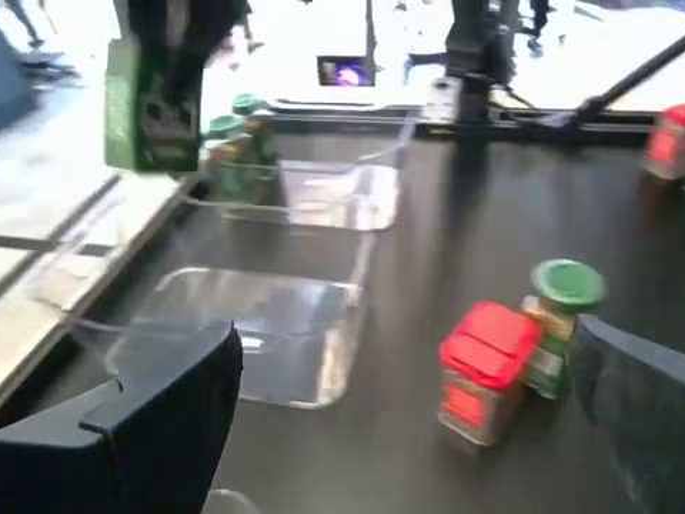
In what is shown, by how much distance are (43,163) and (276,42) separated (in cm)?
191.5

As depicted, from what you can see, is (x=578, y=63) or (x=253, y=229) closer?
(x=253, y=229)

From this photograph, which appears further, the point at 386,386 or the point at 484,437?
the point at 386,386

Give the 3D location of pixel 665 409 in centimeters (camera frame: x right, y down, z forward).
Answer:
(5.4, 2.5, 7.4)

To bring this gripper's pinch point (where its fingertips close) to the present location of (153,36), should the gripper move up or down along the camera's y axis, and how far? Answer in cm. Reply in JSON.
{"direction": "up", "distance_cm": 15.1}

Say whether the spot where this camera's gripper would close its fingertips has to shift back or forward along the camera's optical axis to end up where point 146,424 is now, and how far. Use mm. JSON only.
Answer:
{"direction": "back", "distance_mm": 42}

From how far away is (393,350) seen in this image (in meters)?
0.410

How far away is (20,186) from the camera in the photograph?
2.451m

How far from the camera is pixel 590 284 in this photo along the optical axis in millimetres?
298

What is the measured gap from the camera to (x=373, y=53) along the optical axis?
211.7 centimetres

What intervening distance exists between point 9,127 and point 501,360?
366.4 centimetres

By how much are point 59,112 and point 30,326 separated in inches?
82.91

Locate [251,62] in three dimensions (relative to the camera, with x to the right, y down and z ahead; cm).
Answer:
(-65.8, -142.1, 340.7)

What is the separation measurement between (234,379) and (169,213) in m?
0.540

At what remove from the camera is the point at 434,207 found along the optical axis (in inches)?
22.38

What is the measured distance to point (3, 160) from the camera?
2689mm

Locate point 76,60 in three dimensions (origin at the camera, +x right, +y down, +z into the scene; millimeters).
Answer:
(-2158, -1593, 3829)

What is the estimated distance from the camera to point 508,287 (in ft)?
1.490

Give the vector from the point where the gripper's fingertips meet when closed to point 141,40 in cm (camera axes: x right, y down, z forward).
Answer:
(-13.0, -14.5, 16.1)

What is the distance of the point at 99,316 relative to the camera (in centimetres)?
47.9

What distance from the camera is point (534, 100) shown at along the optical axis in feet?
2.387

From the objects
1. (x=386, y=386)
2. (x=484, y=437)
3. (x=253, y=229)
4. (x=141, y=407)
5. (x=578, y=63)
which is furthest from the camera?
(x=578, y=63)

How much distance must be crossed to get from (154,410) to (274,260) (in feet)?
1.486

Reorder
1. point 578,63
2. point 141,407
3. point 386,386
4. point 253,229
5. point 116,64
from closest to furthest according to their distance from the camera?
point 141,407 → point 116,64 → point 386,386 → point 253,229 → point 578,63

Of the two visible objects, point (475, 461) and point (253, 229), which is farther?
point (253, 229)

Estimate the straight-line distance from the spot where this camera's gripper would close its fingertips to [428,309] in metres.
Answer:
0.343

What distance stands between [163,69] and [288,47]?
11.974ft
